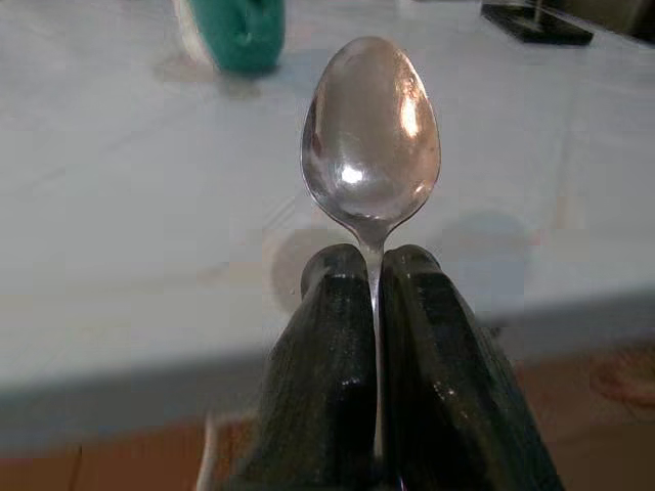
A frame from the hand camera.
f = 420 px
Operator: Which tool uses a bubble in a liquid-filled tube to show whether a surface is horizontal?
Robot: A spirit level
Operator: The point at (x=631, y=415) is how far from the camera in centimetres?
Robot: 87.9cm or so.
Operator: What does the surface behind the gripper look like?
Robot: It is a pale, whitish-grey flat surface, like a tabletop, with some faint stains.
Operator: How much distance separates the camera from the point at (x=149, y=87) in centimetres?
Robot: About 28.8cm from the camera.
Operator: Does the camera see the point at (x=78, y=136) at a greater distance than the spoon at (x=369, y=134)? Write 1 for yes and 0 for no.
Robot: 1
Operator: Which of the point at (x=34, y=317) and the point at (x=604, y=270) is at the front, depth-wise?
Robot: That's the point at (x=34, y=317).
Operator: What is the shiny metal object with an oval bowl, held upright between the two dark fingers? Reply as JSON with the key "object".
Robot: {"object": "spoon"}
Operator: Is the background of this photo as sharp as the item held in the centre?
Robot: No, the background looks softer and blurrier than the held item.
